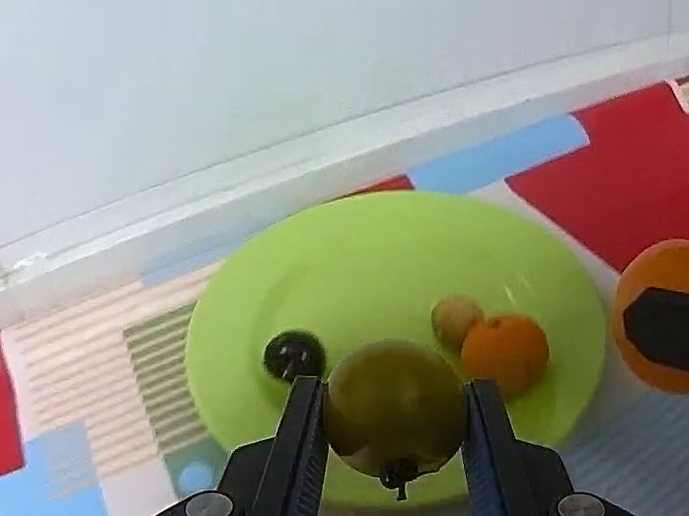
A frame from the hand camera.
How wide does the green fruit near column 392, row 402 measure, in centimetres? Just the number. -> 2.7
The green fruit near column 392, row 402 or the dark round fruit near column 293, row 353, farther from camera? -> dark round fruit
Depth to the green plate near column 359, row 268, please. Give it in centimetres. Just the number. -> 35.9
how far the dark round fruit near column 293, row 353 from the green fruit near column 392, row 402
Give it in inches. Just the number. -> 7.4
